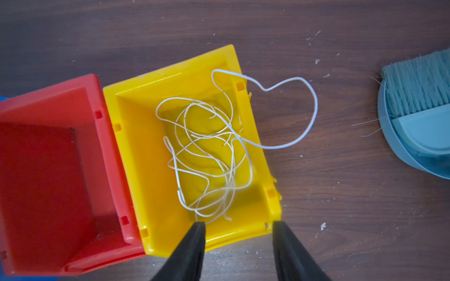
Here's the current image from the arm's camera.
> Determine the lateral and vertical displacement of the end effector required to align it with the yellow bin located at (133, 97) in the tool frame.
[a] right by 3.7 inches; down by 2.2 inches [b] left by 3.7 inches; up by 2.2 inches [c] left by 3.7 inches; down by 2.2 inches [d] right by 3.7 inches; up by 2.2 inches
b
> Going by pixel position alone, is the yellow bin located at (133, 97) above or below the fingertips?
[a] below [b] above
b
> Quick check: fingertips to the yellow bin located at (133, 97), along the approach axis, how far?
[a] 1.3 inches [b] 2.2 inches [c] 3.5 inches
c
